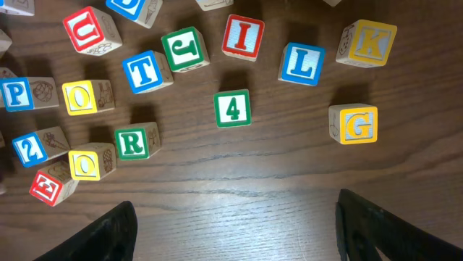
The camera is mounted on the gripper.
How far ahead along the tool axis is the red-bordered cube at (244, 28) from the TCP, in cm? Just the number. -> 13.3
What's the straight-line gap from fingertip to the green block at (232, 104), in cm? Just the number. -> 12.0
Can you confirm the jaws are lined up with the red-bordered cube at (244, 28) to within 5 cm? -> no
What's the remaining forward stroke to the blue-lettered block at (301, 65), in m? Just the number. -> 0.122
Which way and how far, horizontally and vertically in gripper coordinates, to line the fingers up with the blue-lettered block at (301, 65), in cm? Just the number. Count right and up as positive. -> 5.7, 3.9
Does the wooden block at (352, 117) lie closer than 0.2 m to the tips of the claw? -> yes
